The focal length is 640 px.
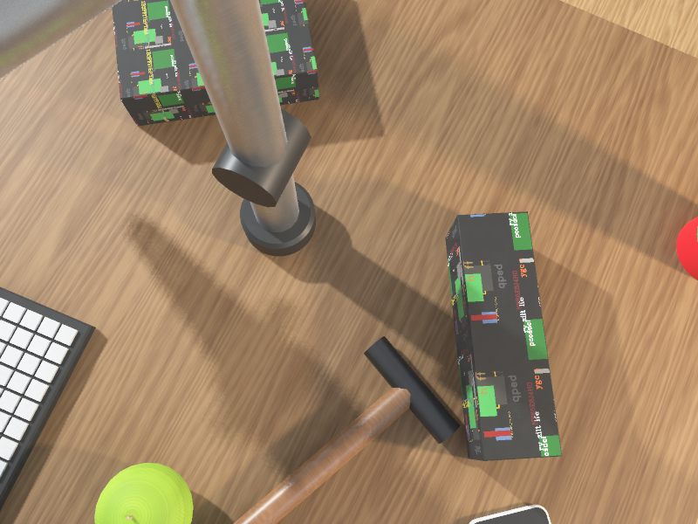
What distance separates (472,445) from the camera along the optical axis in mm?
588

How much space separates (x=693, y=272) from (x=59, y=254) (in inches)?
25.62

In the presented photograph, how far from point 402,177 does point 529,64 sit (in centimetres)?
20.3

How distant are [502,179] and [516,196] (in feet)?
0.079

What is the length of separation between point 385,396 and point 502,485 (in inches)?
5.47

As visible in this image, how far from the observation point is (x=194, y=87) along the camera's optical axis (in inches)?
25.46

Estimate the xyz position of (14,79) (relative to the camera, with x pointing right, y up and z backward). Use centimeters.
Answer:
(-37.2, 20.3, -71.1)

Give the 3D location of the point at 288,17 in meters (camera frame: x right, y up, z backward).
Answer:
(-0.064, 0.256, -0.671)

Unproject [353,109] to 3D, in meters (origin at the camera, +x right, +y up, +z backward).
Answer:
(0.005, 0.168, -0.708)

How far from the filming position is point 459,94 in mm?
716

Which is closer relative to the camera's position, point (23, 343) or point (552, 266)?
point (23, 343)

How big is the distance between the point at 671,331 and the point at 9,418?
0.651 meters

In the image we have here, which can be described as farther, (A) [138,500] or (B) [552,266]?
(B) [552,266]

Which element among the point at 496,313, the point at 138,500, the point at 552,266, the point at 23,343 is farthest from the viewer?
the point at 552,266

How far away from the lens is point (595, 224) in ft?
2.222

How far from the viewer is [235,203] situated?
67.6 cm

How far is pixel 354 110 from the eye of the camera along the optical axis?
2.323 feet

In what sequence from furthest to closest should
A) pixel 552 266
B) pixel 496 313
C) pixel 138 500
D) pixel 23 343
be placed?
pixel 552 266, pixel 23 343, pixel 496 313, pixel 138 500

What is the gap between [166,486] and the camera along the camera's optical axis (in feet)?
1.778

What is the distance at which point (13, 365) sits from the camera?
2.004 ft

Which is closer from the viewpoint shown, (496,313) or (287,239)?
(496,313)

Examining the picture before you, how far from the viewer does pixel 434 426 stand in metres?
0.595

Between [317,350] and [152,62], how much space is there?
1.107 ft
